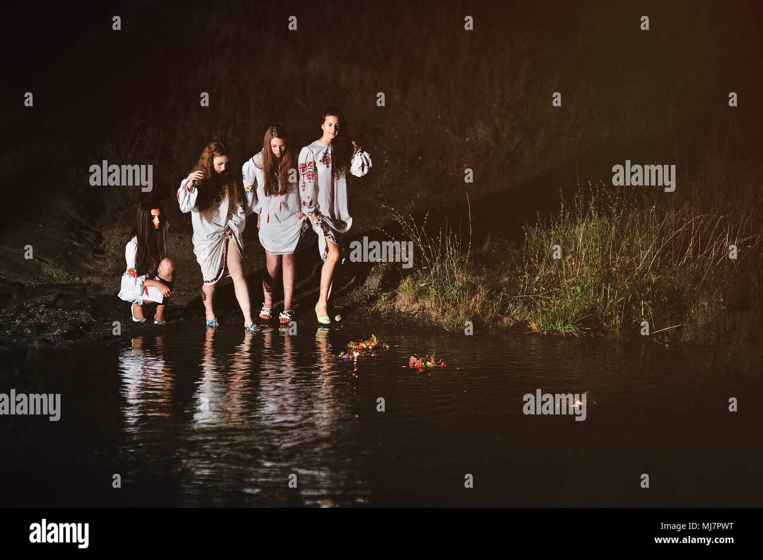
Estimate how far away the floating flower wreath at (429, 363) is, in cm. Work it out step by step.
Endpoints: (408, 364), (445, 362)
Real size: about 33.6 cm
Apparent size = sqrt((445 - 408)^2 + (364 - 362)^2) = 37 px
Focal length: about 930 px
Depth = focal length * real size / apparent size = 930 * 33.6 / 37 = 844.5 cm
